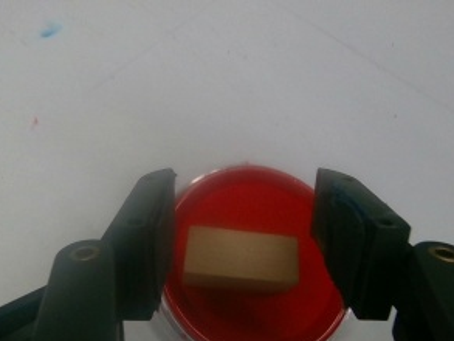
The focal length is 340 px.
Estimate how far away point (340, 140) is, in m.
0.176
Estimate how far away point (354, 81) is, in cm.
19.6
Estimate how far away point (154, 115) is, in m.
0.168
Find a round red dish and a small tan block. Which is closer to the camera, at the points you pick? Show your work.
Round red dish: pixel (247, 326), depth ≈ 11.6 cm
Small tan block: pixel (242, 258), depth ≈ 8.7 cm
Depths: 8.7 < 11.6
Answer: small tan block
